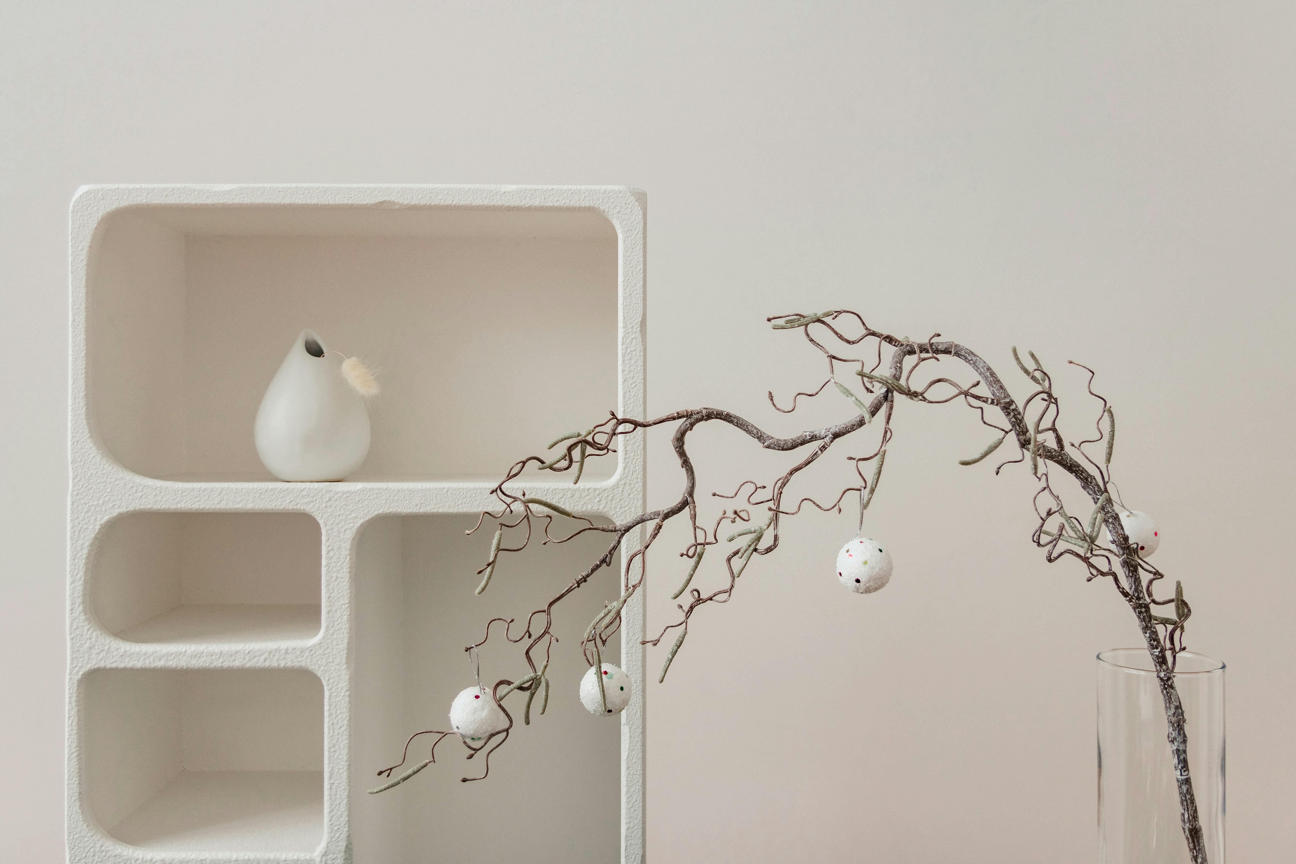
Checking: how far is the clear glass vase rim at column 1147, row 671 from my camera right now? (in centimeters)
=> 81.4 centimeters
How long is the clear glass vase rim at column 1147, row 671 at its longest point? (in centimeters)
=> 9.0 centimeters
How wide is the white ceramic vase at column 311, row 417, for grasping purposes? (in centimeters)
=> 9.8 centimeters
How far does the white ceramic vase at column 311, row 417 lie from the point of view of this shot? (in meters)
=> 1.031 meters
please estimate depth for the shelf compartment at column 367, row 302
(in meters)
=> 1.178 meters
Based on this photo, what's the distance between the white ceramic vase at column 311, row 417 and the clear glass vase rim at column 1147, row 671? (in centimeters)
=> 69.0 centimeters
